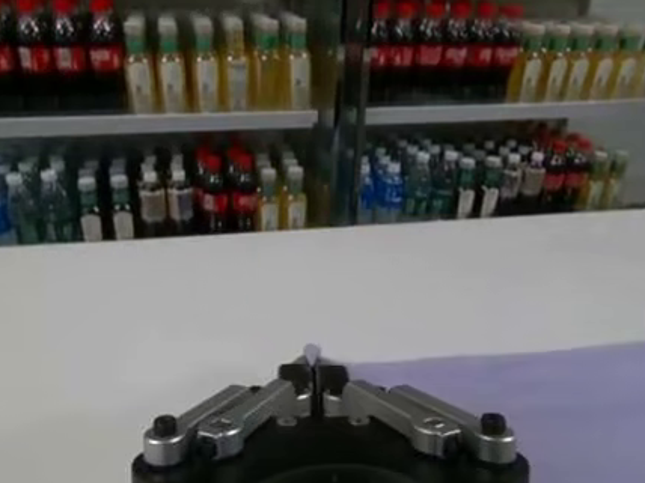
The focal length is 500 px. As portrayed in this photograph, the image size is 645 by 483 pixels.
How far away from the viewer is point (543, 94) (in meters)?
1.377

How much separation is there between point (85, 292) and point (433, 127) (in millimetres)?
1373

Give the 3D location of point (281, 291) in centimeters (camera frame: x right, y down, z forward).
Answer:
(-3.1, 3.6, 36.0)

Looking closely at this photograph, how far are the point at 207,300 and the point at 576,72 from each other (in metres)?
1.365

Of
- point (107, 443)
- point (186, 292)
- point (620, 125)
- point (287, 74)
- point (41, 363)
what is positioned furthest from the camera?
point (620, 125)

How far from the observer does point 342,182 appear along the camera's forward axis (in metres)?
1.195

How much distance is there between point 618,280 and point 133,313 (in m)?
0.369

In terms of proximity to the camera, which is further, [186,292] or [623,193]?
[623,193]

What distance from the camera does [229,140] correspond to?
4.412ft

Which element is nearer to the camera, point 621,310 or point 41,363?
point 41,363

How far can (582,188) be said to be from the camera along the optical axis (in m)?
1.531

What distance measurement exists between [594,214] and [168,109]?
2.943ft

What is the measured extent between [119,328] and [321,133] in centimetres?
94.3

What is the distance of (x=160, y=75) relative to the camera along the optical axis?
107.4 cm

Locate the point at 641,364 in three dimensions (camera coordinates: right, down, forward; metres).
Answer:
(0.194, 0.076, 0.318)

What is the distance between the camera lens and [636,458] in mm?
253

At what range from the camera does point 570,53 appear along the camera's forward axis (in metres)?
1.352

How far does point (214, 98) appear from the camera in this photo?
112.9 cm

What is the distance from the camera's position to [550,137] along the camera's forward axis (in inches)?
60.26

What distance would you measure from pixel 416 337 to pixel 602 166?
143.1 centimetres

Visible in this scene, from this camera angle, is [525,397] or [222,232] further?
[222,232]

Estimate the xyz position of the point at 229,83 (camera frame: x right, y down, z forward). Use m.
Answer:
(-0.213, -0.359, 1.123)

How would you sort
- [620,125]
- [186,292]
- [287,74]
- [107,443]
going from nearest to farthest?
1. [107,443]
2. [186,292]
3. [287,74]
4. [620,125]
